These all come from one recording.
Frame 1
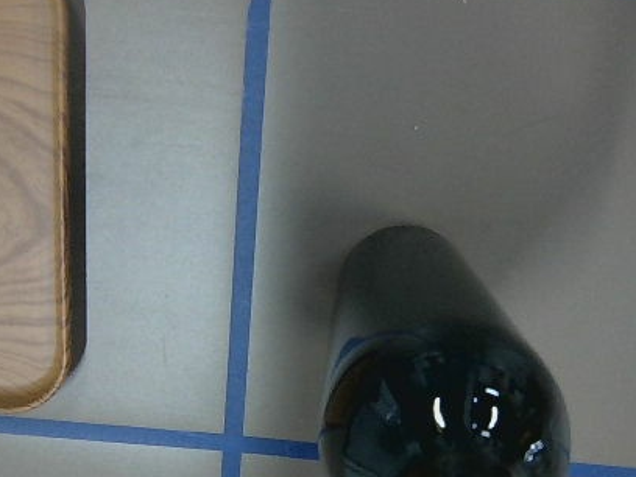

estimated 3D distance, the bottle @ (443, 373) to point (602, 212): 7.5 inches
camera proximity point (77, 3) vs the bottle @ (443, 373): the bottle @ (443, 373)
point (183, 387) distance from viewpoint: 14.6 inches
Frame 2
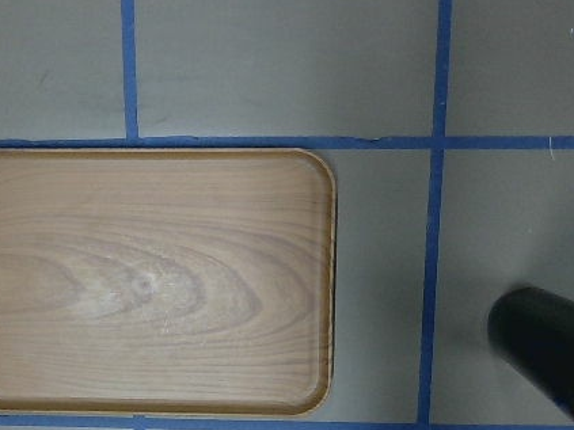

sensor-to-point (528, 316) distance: 18.7 inches
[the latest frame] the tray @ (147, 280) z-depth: 20.2 inches
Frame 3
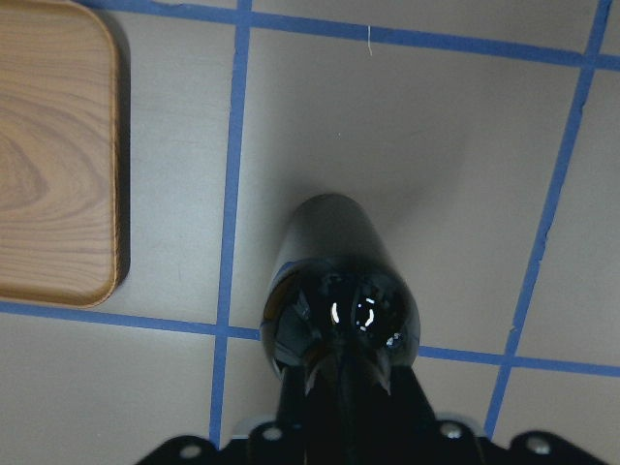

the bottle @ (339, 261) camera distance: 7.8 inches
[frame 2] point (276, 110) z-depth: 19.8 inches
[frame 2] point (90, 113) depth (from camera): 19.6 inches
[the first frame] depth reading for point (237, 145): 13.5 inches
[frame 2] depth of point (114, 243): 20.1 inches
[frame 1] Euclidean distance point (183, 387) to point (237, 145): 5.0 inches
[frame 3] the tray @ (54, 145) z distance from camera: 13.0 inches
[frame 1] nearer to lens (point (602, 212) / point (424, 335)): point (424, 335)
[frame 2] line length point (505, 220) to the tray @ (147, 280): 11.6 inches
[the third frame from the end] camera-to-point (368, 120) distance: 13.2 inches
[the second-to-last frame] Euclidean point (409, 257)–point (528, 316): 3.9 inches
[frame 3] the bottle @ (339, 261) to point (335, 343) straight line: 1.5 inches
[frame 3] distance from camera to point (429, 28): 12.1 inches
